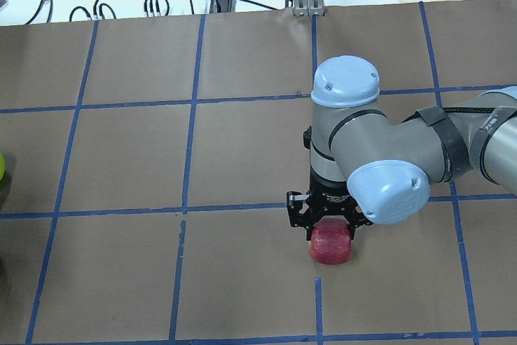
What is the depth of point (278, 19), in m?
1.066
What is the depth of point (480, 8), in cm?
105.1
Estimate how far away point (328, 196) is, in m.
0.677
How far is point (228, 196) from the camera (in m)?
0.900
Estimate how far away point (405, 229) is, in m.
0.855
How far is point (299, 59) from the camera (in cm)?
102.6
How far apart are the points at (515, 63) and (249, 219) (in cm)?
62.0
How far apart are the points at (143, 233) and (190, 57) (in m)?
0.406
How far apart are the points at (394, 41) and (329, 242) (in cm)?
50.1
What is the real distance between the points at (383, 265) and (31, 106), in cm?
78.6
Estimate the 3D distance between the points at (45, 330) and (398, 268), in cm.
59.8
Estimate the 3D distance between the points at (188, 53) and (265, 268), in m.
0.514
